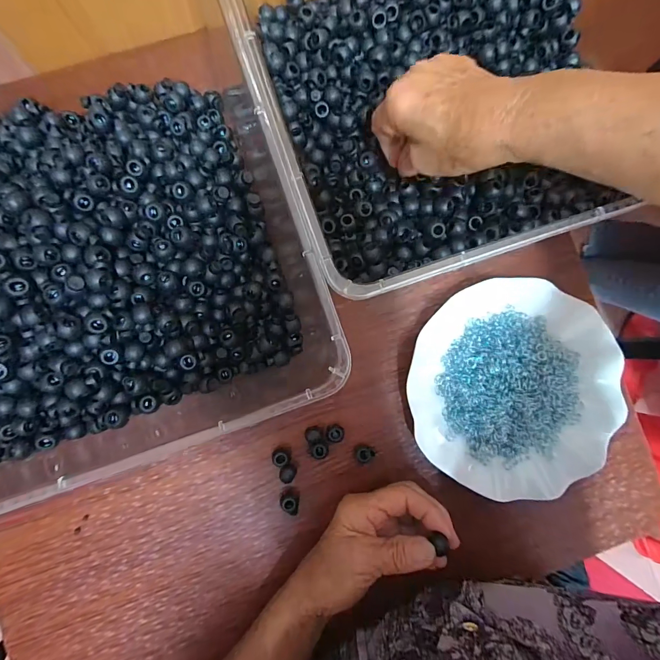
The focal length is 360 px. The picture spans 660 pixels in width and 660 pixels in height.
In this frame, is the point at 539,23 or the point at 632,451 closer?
the point at 539,23

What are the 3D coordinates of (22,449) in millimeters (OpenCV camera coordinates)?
(-216, 84, 253)

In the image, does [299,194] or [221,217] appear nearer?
[299,194]

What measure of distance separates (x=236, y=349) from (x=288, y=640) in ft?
0.71

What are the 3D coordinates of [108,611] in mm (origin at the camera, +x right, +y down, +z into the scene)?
(-186, 236, 302)

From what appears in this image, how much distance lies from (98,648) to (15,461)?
17.9 cm

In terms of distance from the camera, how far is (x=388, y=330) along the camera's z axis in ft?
1.09

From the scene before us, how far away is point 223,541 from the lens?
0.31 meters

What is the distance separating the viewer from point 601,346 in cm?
31.1

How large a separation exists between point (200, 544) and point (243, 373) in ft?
0.49

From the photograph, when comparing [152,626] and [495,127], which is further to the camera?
[152,626]

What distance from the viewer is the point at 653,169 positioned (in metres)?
0.17

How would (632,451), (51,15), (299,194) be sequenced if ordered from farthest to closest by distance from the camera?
1. (632,451)
2. (51,15)
3. (299,194)

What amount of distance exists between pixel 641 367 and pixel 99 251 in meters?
1.11

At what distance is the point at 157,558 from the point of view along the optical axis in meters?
0.31

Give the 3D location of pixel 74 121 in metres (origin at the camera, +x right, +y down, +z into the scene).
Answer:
(-0.208, -0.170, 0.294)

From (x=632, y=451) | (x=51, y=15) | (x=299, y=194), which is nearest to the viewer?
(x=299, y=194)

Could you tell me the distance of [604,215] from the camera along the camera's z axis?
0.19 meters

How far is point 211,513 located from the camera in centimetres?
31.0

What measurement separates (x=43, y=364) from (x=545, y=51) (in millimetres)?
463

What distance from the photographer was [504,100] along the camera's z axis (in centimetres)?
19.8

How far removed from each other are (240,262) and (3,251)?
6.10 inches

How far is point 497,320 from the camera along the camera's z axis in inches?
12.46
